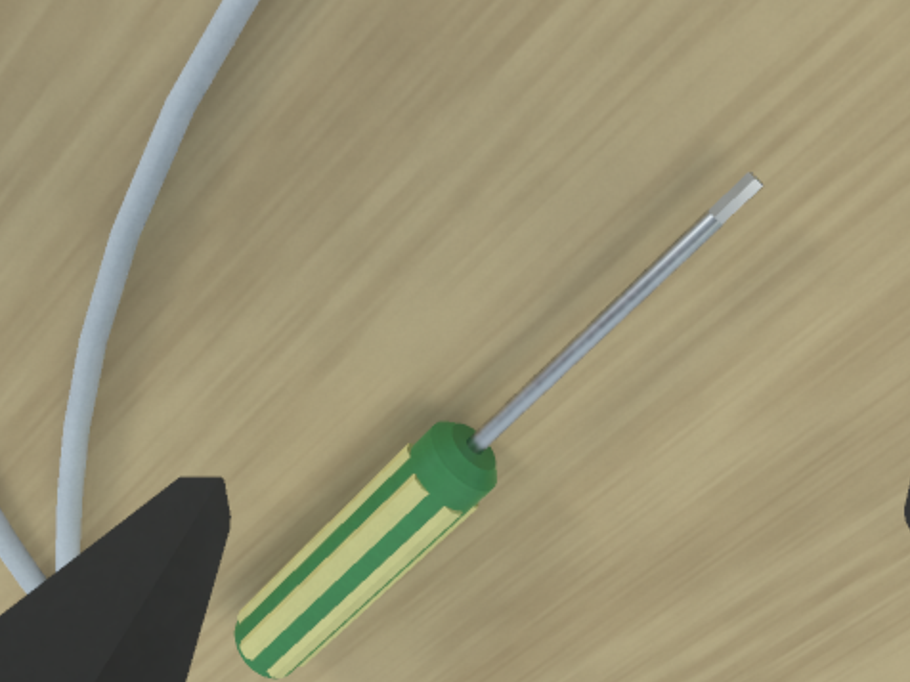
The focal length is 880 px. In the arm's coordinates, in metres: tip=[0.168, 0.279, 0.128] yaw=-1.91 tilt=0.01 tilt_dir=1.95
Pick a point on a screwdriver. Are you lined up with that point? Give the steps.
Screwdriver: pixel (423, 493)
Going straight down, the gripper lands at: (543, 300)
Gap right in the image ≈ -0.025 m
Gap up in the image ≈ -0.035 m
Image right, in the arm's axes = (cos(yaw), sin(yaw)) = (cos(-1.91), sin(-1.91)) = (-0.333, -0.943)
Image up, in the arm's axes = (-sin(yaw), cos(yaw)) = (0.943, -0.333)
Move = gap right * image right + gap up * image up = -0.025 * (-0.333, -0.943) + (-0.035) * (0.943, -0.333) = (-0.025, 0.035) m
Goal = tip + move = (0.168, 0.279) + (-0.025, 0.035) = (0.143, 0.314) m
Length of the move = sqrt((-0.025)^2 + 0.035^2) = 0.043 m
Lined up (within 0.02 m)? 0.043 >= 0.02, so no
